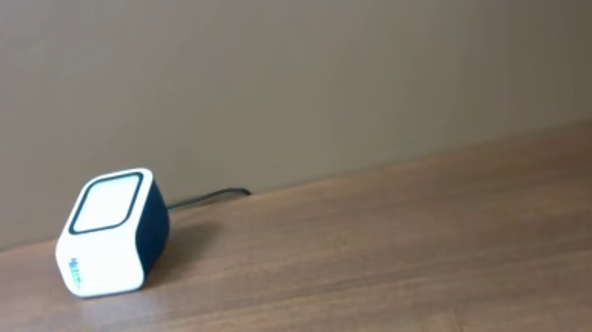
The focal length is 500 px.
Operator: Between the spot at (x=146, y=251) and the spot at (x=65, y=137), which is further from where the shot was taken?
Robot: The farther one is the spot at (x=65, y=137).
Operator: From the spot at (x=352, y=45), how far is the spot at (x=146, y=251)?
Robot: Best guess: 32.2 cm.
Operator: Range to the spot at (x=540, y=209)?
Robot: The depth is 45.7 cm.
